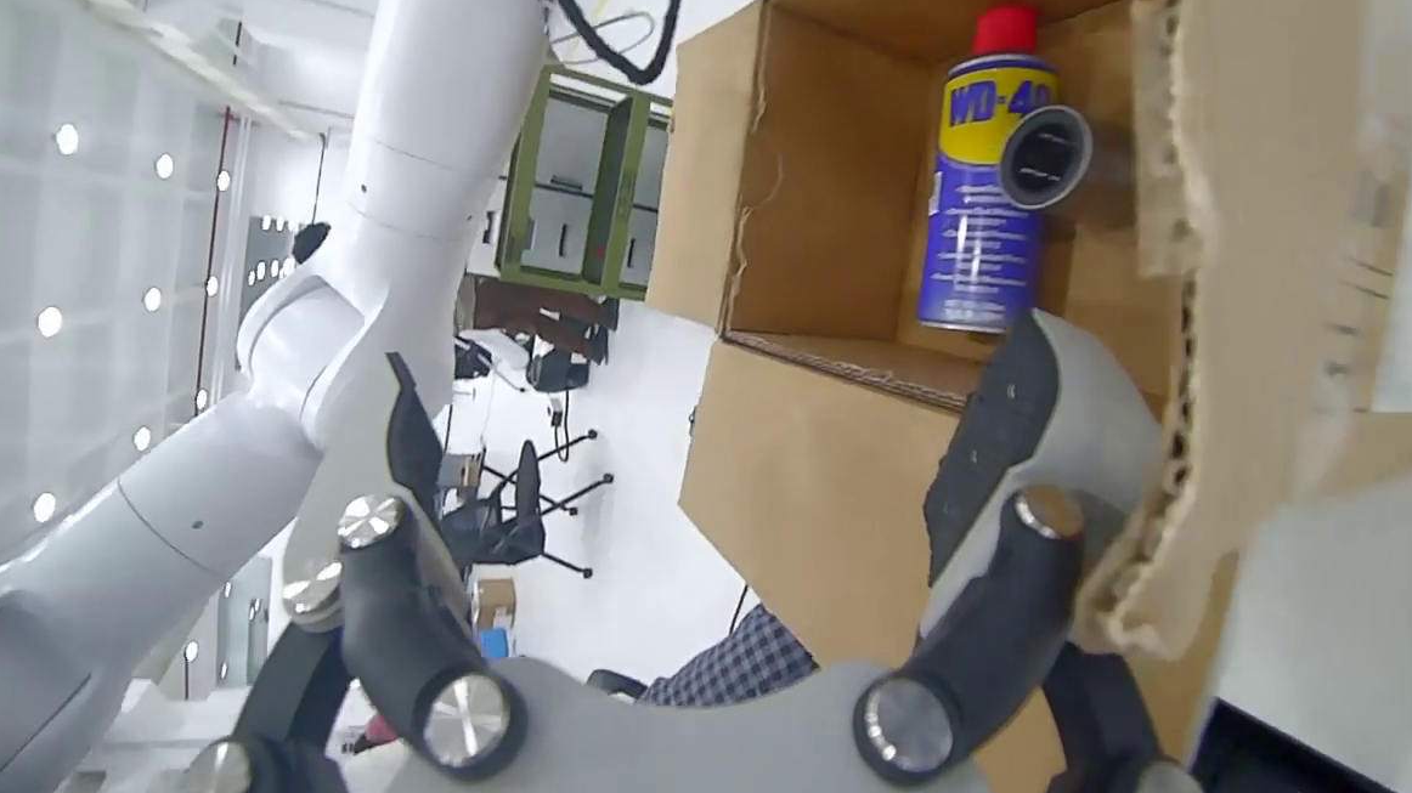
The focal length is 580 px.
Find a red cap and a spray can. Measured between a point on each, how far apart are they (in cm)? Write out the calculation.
Red cap: pixel (1006, 27), depth ≈ 33.6 cm
Spray can: pixel (984, 245), depth ≈ 32.5 cm
Offset in the image plane ≈ 13.6 cm
Depth offset = 33.6 - 32.5 = 1.1 cm
Total distance = sqrt(offset in the image plane^2 + depth offset^2) = sqrt(13.6^2 + 1.1^2) = 13.6 cm
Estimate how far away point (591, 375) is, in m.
3.290
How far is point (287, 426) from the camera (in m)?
0.325
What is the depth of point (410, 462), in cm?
9.7
